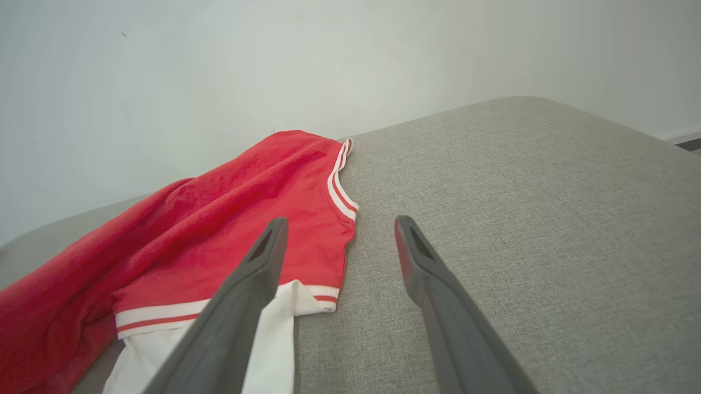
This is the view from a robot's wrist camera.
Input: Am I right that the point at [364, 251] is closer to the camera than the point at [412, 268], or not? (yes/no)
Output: no
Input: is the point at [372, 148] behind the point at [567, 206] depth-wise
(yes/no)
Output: yes
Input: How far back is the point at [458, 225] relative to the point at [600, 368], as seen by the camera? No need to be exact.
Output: ~83 mm
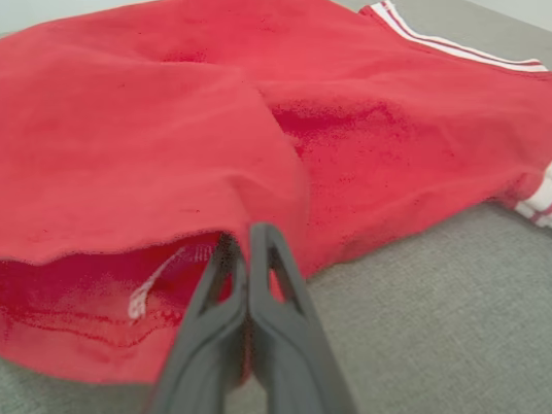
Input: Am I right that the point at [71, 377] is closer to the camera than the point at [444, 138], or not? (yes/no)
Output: yes
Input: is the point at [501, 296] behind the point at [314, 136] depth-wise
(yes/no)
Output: no
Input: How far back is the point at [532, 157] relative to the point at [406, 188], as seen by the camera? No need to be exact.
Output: ~39 mm
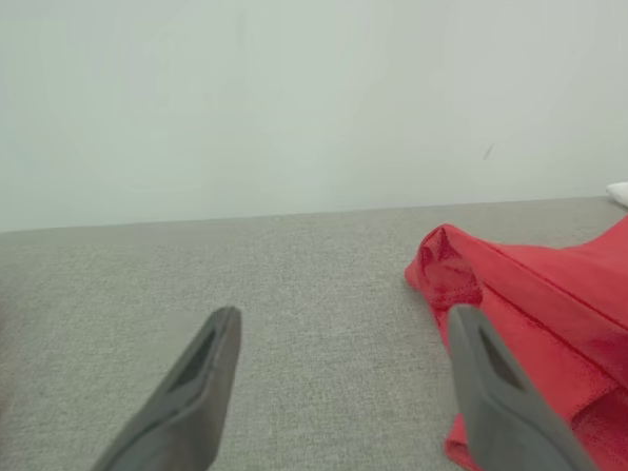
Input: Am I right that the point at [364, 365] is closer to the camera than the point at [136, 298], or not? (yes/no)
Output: yes
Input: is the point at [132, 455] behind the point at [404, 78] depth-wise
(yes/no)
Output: no
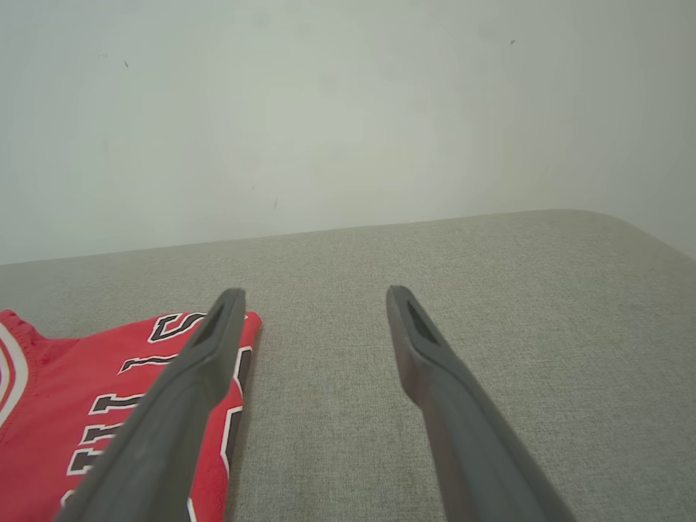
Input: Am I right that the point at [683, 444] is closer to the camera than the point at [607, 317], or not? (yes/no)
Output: yes
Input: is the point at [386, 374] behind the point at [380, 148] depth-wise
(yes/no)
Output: no
